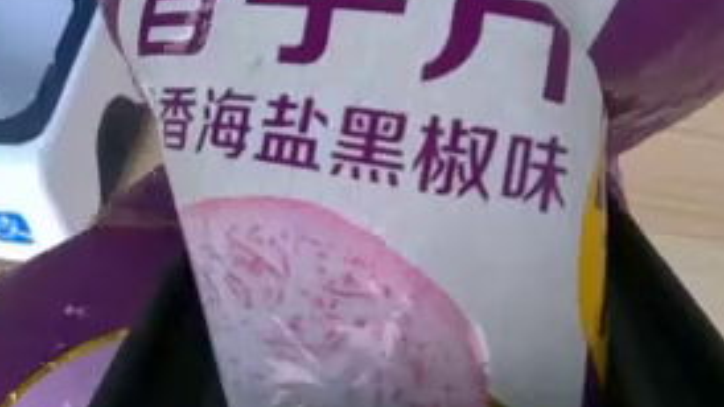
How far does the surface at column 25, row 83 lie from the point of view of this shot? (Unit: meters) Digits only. 0.325
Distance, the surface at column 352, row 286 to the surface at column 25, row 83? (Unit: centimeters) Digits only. 28.5
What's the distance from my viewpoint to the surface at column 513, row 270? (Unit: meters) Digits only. 0.077
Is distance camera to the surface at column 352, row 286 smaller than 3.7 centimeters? No
